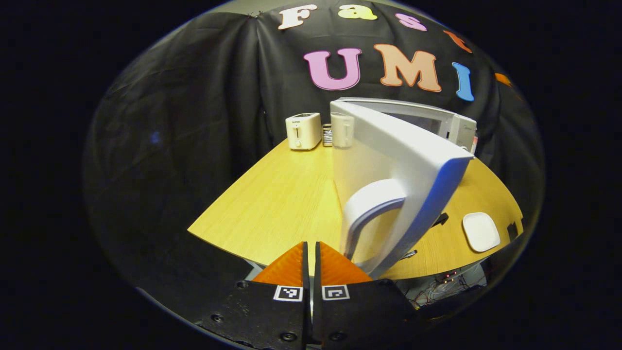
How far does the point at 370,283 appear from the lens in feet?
0.21

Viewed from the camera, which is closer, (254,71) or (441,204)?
(441,204)

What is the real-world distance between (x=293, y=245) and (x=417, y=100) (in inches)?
33.58

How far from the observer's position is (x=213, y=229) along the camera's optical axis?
0.29 m

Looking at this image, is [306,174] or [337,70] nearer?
[306,174]

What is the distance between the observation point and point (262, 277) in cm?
7.8

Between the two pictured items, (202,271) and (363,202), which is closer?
(363,202)

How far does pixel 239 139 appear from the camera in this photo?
682 mm

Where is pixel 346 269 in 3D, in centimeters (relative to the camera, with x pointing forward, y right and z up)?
(9.1, 2.5, -7.4)

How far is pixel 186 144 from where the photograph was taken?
0.41 metres

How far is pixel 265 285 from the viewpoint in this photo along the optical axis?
6.5 centimetres

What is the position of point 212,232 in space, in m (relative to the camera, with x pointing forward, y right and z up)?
(0.282, -0.223, -0.139)

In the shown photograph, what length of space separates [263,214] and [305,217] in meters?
0.10

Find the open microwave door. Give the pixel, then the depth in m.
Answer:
[388,165], 0.099 m

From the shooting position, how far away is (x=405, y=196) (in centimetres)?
7.8

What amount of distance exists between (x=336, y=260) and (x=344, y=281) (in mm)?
26

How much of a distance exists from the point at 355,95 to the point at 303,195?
0.62 meters

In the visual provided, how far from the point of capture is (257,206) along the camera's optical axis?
358 millimetres
